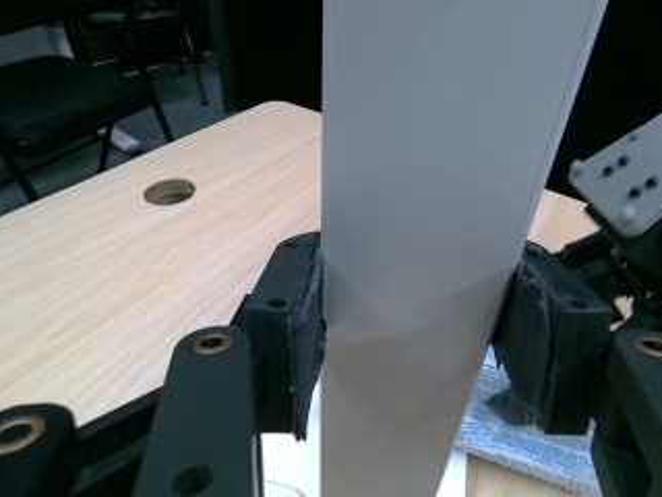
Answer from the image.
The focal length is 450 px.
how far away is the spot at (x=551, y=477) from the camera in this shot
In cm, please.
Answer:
24 cm
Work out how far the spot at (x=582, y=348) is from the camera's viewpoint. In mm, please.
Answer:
70 mm
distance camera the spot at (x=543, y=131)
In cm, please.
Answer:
7 cm
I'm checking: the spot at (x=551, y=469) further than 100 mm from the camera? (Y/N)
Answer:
Y
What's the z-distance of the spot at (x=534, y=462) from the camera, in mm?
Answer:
237 mm
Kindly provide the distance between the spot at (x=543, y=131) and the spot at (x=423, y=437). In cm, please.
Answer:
10 cm
